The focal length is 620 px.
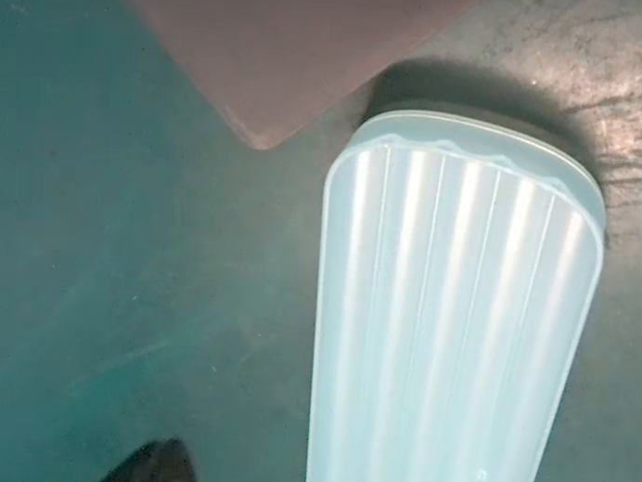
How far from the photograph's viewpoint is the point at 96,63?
0.200m

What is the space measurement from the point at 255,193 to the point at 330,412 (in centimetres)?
6.9

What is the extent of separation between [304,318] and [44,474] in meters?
0.177

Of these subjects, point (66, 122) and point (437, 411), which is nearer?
point (437, 411)

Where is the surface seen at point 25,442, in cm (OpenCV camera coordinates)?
(-12.4, 7.9, 32.7)

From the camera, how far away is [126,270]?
0.242m

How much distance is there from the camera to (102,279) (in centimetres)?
24.8

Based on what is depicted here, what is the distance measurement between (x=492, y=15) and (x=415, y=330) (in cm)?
8.5

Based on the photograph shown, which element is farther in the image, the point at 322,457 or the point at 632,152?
the point at 322,457

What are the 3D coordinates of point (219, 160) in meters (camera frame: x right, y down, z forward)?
(-0.029, -0.024, 0.201)

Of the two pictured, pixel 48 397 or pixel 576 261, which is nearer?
pixel 576 261

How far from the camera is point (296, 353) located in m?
0.232

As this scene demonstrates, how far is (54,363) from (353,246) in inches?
6.36

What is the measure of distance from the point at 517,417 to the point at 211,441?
0.452 ft

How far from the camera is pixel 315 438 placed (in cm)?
22.2

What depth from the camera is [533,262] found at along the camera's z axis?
0.505 ft

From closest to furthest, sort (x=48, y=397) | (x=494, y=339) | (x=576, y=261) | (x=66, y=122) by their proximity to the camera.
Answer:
(x=576, y=261), (x=494, y=339), (x=66, y=122), (x=48, y=397)

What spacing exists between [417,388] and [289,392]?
66 millimetres

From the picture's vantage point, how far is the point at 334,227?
0.176 metres

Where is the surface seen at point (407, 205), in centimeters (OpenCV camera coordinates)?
(2.3, -0.9, 16.3)

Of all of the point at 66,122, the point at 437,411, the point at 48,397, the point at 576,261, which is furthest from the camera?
the point at 48,397

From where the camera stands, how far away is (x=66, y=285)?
25.8cm

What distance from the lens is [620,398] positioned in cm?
19.2
